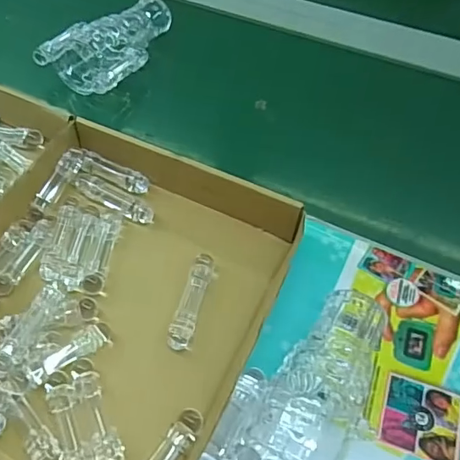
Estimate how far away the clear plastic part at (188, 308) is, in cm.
47.2
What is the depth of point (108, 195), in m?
0.534
